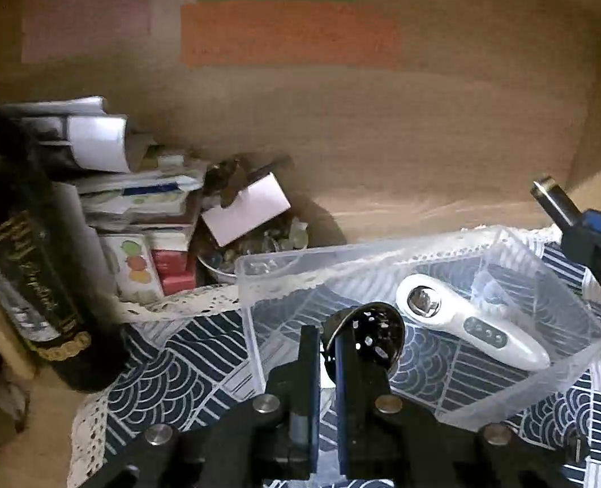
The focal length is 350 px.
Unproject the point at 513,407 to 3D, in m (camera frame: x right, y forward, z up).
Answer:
(0.144, 0.188, -0.113)

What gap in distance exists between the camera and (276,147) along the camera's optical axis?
13.50 inches

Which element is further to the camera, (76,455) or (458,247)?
(458,247)

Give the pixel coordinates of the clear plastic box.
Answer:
[515, 402]

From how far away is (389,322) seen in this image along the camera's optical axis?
12.3 centimetres

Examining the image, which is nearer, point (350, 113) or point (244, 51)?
point (244, 51)

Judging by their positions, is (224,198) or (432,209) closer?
(224,198)

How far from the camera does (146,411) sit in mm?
219

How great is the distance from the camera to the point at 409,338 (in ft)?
0.939

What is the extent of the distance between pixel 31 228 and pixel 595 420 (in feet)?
1.461

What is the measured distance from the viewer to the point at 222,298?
0.291 m

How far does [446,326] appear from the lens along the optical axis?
0.273 m

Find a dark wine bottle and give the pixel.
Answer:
(17,255)

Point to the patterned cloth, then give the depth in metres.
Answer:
[170,385], 0.236 metres

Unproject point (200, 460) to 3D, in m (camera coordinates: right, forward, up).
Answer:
(-0.023, 0.063, -0.047)

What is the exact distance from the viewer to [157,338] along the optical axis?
10.66 inches

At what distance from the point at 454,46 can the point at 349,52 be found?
116mm

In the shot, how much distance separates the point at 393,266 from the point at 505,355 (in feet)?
0.470

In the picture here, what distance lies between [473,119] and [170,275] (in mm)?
360

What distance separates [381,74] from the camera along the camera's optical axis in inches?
12.24
